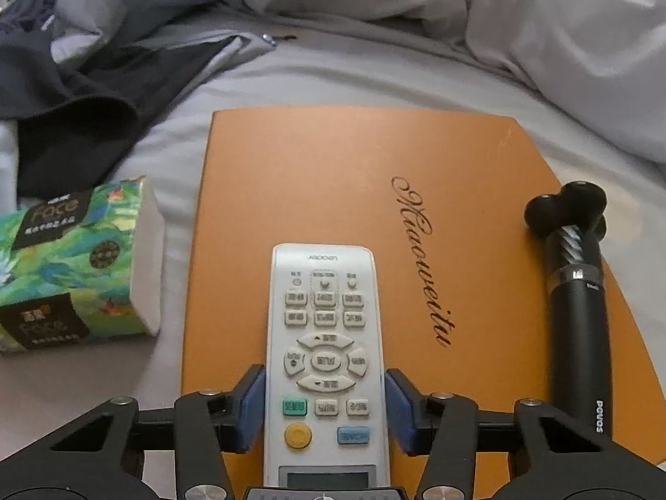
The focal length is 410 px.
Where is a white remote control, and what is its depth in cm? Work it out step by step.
Location: (325, 414)
Endpoints: (266, 367), (383, 367)
Apparent span = 383 - 266 = 117 px
True span ≈ 3.6 cm
Depth = focal length · true span / apparent span = 410 · 3.6 / 117 = 12.6 cm
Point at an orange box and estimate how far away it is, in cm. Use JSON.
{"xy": [432, 190], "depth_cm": 21.7}
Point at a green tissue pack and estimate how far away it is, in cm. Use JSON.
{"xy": [70, 268], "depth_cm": 17.5}
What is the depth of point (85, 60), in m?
0.352
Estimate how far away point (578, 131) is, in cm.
33.6
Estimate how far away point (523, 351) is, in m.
0.163
